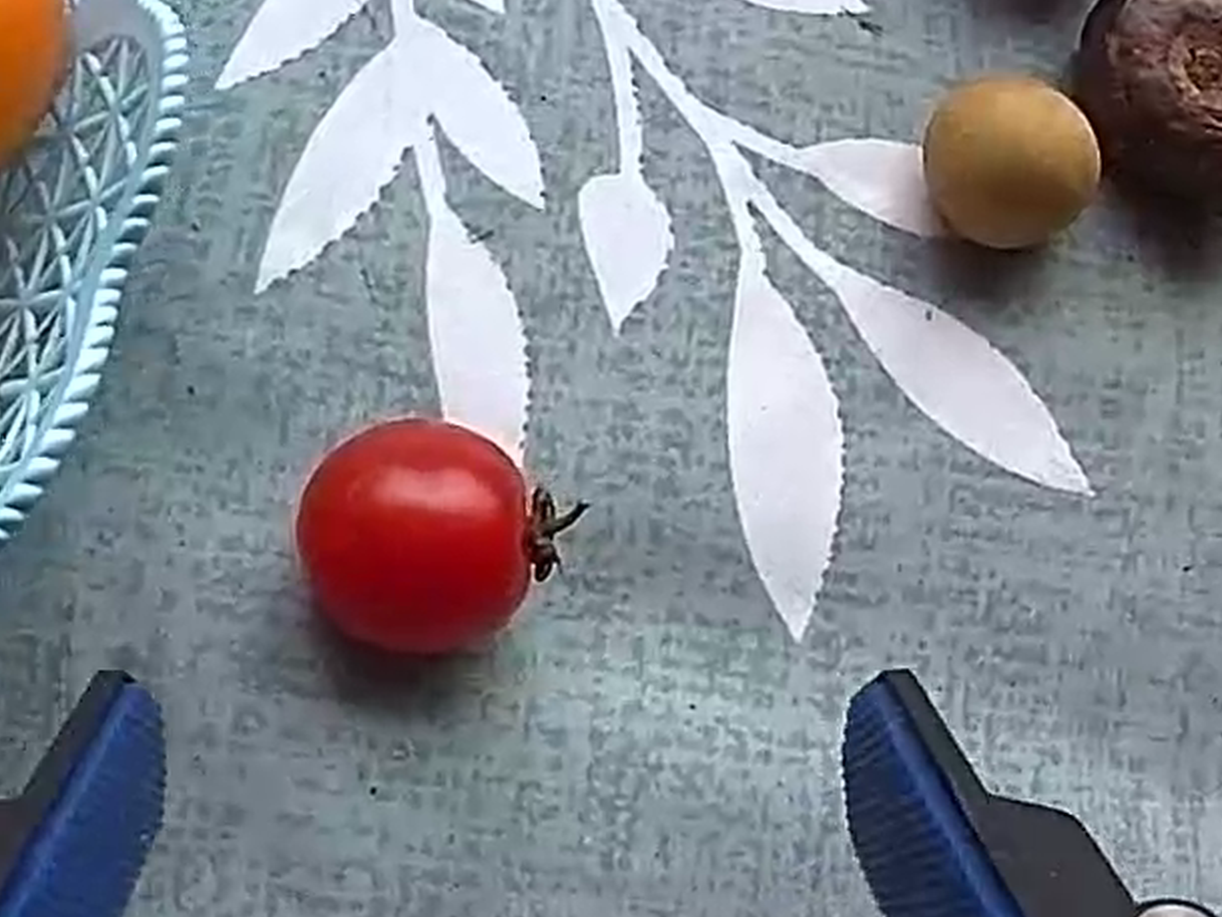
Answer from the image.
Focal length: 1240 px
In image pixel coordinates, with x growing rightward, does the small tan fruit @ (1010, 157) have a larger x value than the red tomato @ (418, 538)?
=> Yes.
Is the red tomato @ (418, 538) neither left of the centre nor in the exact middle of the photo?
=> No.
